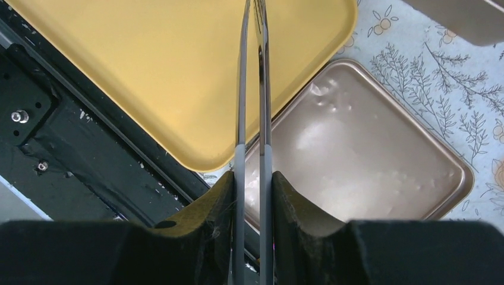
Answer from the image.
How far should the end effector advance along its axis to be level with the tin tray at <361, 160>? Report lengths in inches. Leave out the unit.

2.8

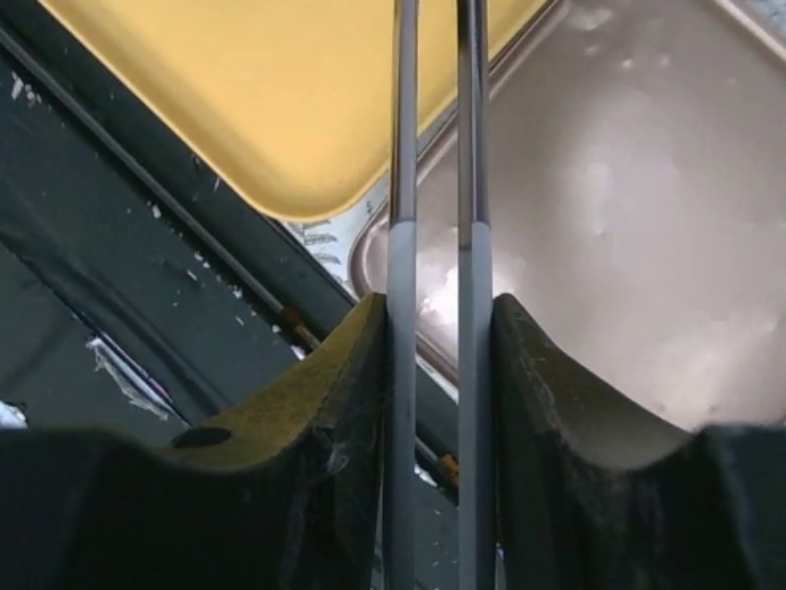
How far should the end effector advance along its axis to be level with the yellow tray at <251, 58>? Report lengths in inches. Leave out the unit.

5.9

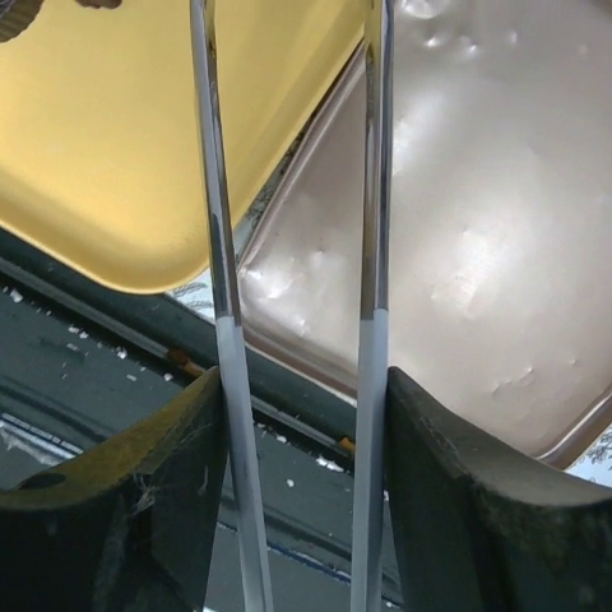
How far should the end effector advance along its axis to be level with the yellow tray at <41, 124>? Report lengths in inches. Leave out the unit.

4.0

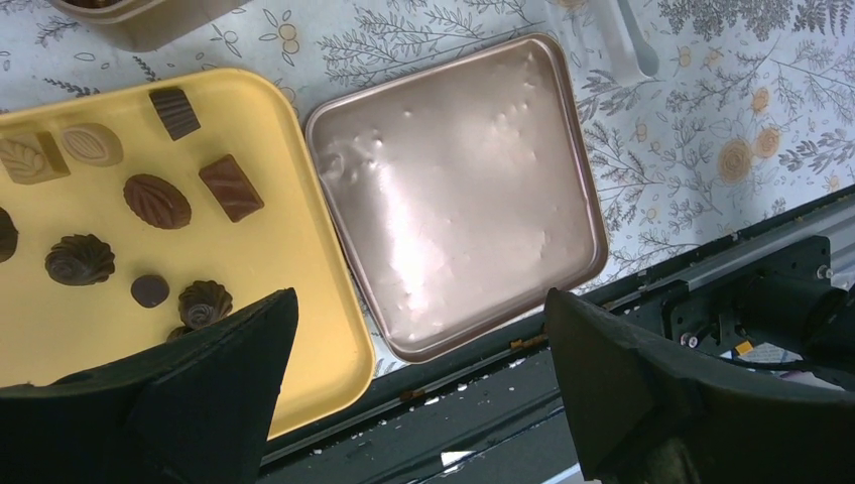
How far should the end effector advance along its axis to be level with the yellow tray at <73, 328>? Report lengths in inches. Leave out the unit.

1.6

